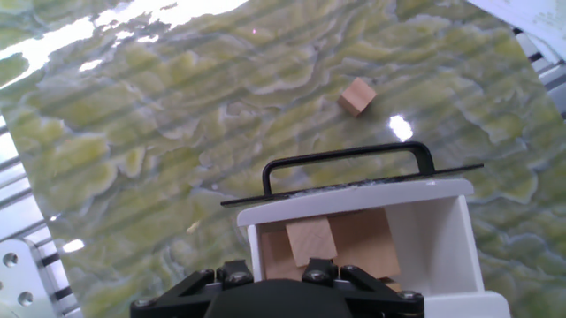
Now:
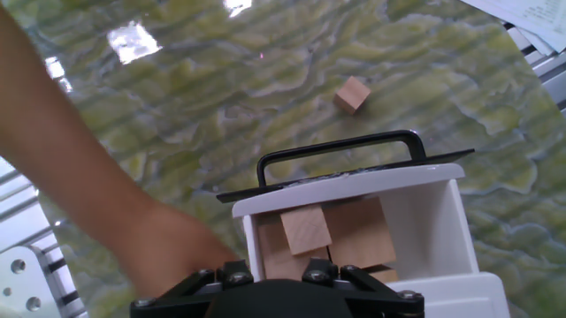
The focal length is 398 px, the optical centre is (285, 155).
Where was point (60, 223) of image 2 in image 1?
[55, 217]
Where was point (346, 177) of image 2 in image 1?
[354, 189]
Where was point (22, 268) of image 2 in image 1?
[14, 261]
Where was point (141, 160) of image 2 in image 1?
[139, 155]
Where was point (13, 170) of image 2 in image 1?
[6, 160]
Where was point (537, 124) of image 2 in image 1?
[540, 134]
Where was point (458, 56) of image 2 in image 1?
[465, 61]
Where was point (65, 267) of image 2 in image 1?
[59, 261]
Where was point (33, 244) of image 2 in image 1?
[26, 237]
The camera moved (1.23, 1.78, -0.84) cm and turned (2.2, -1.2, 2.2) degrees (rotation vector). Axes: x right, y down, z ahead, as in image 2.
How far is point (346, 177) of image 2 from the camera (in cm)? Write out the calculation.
In image 1: (354, 189)
Lens distortion: small
Without the rotation = (354, 189) rotated by (-2.2, 1.2, -2.2) degrees = (364, 202)
Parallax in y = 202 - 177 = 25 px
Pixels from centre = 202 - 155 = 47 px
Depth = (focal length × move down - pixels from centre × move ahead) / parallax = (398 × 1.78 - 47 × (-0.84)) / 25 = (708.44 - (-39.48)) / 25 = 747.92 / 25 = 29.9 cm
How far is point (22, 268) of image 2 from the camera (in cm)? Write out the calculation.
In image 1: (14, 261)
Lens distortion: small
Without the rotation = (14, 261) rotated by (-2.2, 1.2, -2.2) degrees = (28, 286)
Parallax in y = 286 - 268 = 18 px
Pixels from centre = 286 - 155 = 131 px
Depth = (focal length × move down - pixels from centre × move ahead) / parallax = (398 × 1.78 - 131 × (-0.84)) / 18 = (708.44 - (-110.04)) / 18 = 818.48 / 18 = 45.5 cm
